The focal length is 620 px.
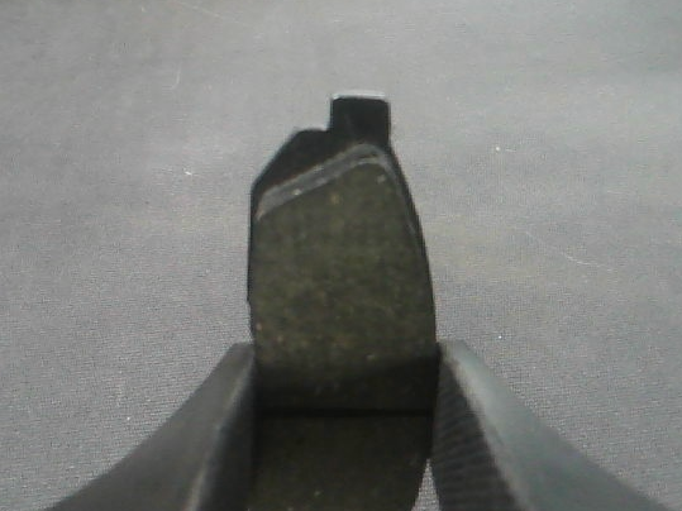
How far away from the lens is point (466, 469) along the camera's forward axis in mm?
97

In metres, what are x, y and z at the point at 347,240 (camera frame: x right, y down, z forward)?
(0.001, -0.003, 0.115)

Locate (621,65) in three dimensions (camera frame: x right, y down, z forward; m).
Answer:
(0.319, -0.216, 0.707)

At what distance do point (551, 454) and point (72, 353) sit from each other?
35.8 cm

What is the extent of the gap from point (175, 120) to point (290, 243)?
51.1 centimetres

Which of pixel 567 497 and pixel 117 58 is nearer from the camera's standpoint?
pixel 567 497

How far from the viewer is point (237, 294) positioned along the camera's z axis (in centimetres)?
42.6

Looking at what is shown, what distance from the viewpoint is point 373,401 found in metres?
0.12

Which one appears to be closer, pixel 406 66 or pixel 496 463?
pixel 496 463

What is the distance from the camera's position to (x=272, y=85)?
64.8cm

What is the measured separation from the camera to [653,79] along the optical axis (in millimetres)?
680

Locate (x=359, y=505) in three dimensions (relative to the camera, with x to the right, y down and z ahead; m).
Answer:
(0.004, 0.048, 0.125)

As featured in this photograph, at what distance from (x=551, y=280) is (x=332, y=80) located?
1.102 ft

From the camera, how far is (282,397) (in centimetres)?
11.8

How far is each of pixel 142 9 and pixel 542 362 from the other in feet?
2.19

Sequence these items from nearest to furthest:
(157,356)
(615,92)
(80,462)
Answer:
(80,462)
(157,356)
(615,92)

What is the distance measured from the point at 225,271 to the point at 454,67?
1.286 feet

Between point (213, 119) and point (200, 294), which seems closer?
point (200, 294)

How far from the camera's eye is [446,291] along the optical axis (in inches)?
16.98

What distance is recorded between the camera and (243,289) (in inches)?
16.92

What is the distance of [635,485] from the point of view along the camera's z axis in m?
0.34

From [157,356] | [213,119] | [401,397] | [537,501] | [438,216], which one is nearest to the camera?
[537,501]

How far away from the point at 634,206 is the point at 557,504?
1.604ft
